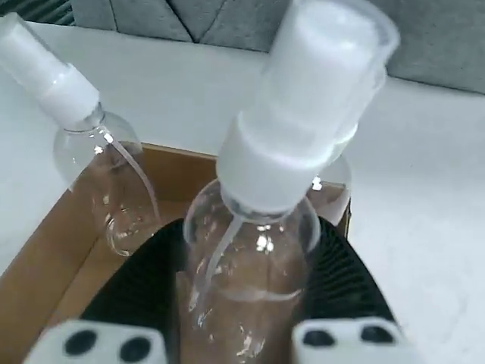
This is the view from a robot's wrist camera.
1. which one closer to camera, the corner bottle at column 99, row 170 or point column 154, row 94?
the corner bottle at column 99, row 170
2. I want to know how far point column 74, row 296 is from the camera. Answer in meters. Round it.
The camera is 0.21m from point column 74, row 296.
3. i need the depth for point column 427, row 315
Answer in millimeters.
About 208mm from the camera.
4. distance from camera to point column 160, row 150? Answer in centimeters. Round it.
About 21cm.
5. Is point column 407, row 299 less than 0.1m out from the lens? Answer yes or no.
No.
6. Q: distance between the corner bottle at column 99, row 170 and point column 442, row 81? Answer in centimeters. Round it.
Close to 31cm.
